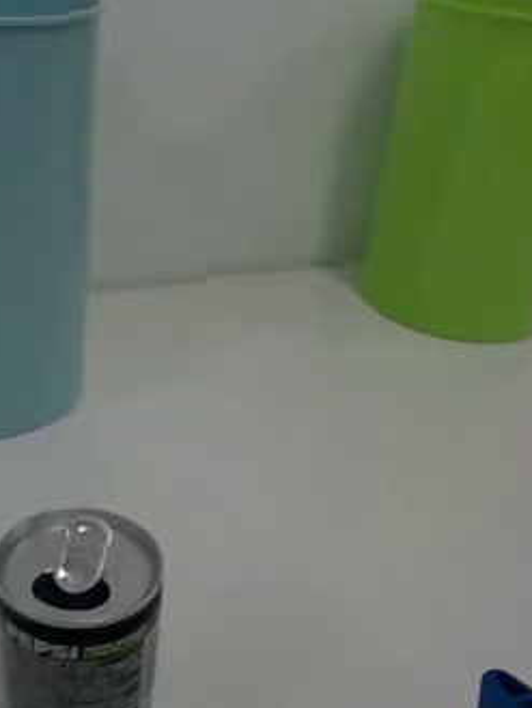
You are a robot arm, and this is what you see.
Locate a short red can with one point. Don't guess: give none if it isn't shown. none
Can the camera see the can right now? Yes
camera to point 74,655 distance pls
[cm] ~22.8 centimetres
